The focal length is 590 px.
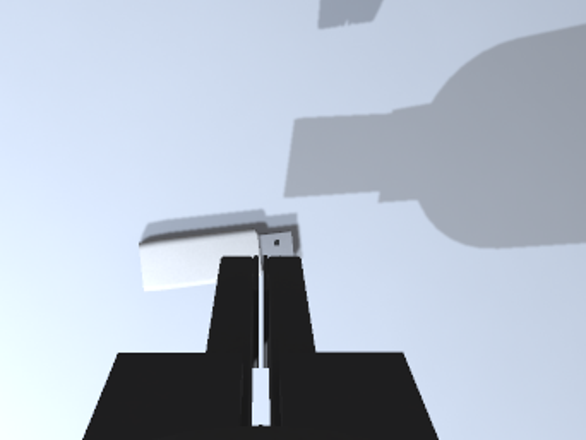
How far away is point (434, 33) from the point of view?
0.22 meters

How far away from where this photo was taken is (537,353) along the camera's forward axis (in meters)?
0.23

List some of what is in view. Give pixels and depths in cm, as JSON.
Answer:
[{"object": "plug", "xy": [203, 255], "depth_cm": 19.2}]

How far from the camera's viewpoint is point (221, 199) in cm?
20.0

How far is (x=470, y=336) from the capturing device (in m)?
0.22

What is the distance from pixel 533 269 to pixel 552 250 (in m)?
0.01

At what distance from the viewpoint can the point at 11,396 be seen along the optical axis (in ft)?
0.61

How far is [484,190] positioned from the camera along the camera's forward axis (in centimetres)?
22.4

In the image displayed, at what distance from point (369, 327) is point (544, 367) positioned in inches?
2.88

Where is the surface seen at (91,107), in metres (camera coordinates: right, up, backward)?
(-0.065, 0.037, -0.189)

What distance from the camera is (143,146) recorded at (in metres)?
0.19

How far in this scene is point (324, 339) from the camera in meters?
0.21

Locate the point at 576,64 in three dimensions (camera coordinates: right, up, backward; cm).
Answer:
(10.9, 6.0, -23.1)

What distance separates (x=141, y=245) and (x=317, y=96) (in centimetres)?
7.9
